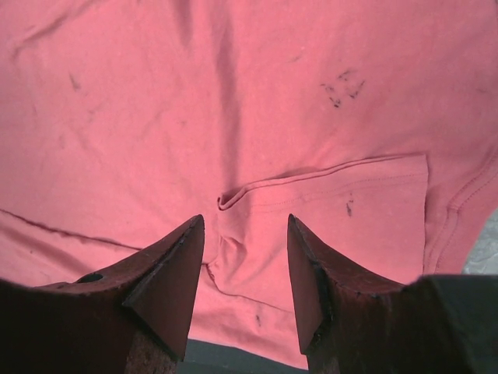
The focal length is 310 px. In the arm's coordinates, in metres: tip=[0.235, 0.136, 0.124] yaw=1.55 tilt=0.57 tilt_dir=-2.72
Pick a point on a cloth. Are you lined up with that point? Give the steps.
Cloth: at (341, 114)
Going straight down, the gripper lands at: (288, 159)
Offset right in the picture ≈ 0.039 m
Offset up in the picture ≈ 0.038 m
Picture right, in the arm's axes = (cos(yaw), sin(yaw)) = (cos(1.55), sin(1.55)) = (0.021, 1.000)
Picture up, in the arm's axes = (-sin(yaw), cos(yaw)) = (-1.000, 0.021)
Move = offset right × picture right + offset up × picture up = 0.039 × (0.021, 1.000) + 0.038 × (-1.000, 0.021) = (-0.037, 0.040) m
New position = tip + move = (0.235, 0.136) + (-0.037, 0.040) = (0.198, 0.176) m
Distance to move = √((-0.037)² + 0.040²) = 0.054 m
Lined up (within 0.02 m)? 0.054 ≥ 0.02, so no
